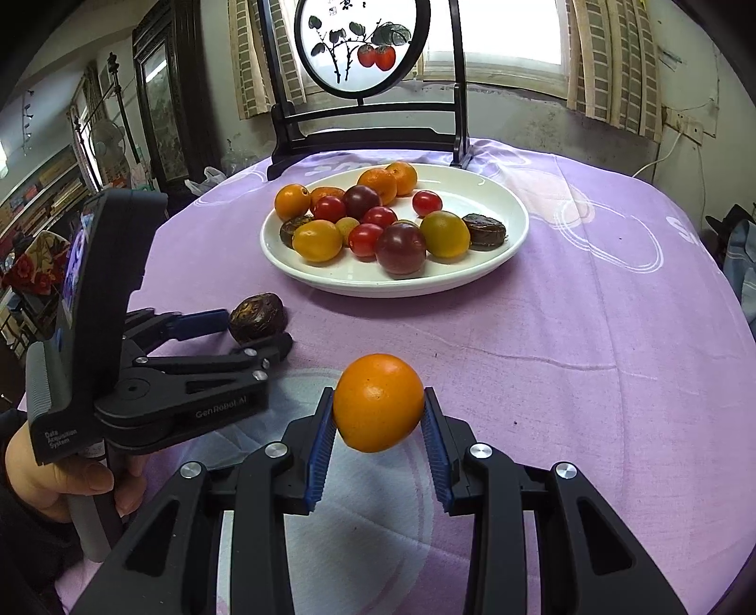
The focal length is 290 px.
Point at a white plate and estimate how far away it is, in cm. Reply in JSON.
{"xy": [466, 193], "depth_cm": 30.2}
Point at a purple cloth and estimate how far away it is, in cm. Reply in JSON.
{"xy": [605, 351], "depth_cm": 16.1}
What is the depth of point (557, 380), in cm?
15.6
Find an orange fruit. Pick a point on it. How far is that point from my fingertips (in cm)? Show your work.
Where the fingertips would meet: pixel (381, 402), depth ≈ 12.9 cm
Orange fruit: pixel (379, 398), depth ≈ 10.1 cm
Forward = object depth - fingertip depth = 10.1 - 12.9 = -2.8 cm
Right of the fingertips ≈ -0.1 cm
Down from the fingertips ≈ -1.0 cm
Straight-line distance = √(forward² + right² + down²) = √((-2.8)² + (-0.1)² + (-1.0)²) = 3.0 cm
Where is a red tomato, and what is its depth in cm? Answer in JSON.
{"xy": [363, 238], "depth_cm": 22.8}
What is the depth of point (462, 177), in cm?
30.9
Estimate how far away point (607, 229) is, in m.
0.250
